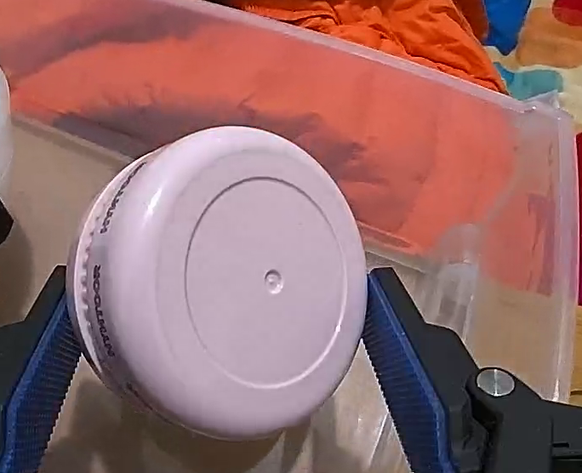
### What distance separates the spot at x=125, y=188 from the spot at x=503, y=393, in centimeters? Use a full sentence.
The 3D distance between the spot at x=125, y=188 and the spot at x=503, y=393 comes to 7.4cm.

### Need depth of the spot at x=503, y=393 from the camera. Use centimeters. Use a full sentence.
From the lens, the spot at x=503, y=393 is about 7.8cm away.

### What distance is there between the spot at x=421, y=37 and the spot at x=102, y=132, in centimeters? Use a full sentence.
The distance separating the spot at x=421, y=37 and the spot at x=102, y=132 is roughly 21.3cm.

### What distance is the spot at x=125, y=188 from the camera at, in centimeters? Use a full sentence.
From the viewpoint of this photo, the spot at x=125, y=188 is 9.2cm away.

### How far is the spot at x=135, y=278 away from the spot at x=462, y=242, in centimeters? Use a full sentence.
The real-world distance between the spot at x=135, y=278 and the spot at x=462, y=242 is approximately 12.6cm.

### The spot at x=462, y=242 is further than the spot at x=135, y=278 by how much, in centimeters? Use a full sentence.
Subtracting the depth of the spot at x=135, y=278 from that of the spot at x=462, y=242 gives 9.3cm.

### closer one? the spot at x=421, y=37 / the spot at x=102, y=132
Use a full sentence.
For the spot at x=421, y=37 versus the spot at x=102, y=132, closer to the camera is the spot at x=102, y=132.

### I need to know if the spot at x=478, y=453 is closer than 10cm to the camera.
Yes

